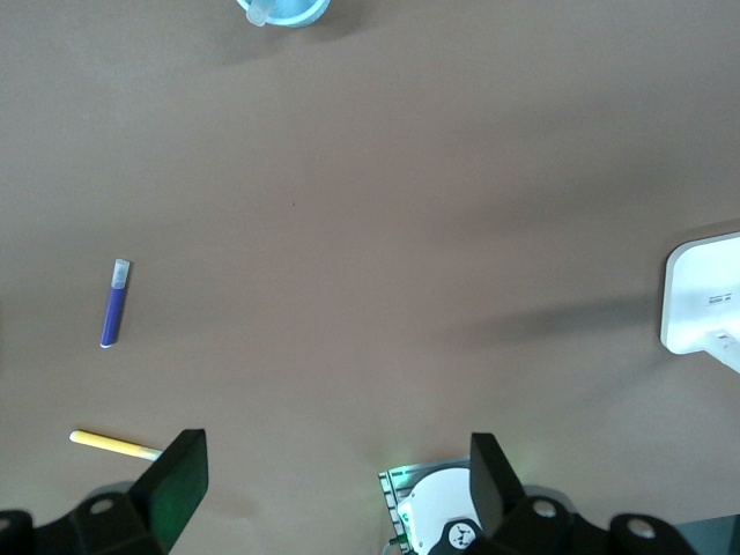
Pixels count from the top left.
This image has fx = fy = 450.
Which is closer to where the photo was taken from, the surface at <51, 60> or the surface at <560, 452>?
The surface at <51, 60>

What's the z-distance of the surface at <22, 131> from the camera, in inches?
19.1 in

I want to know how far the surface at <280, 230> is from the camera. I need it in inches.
21.4 in

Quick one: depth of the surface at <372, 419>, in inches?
26.7 in

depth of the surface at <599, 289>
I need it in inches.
23.5 in

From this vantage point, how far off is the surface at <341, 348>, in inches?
24.5 in

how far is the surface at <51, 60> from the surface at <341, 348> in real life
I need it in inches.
18.2 in

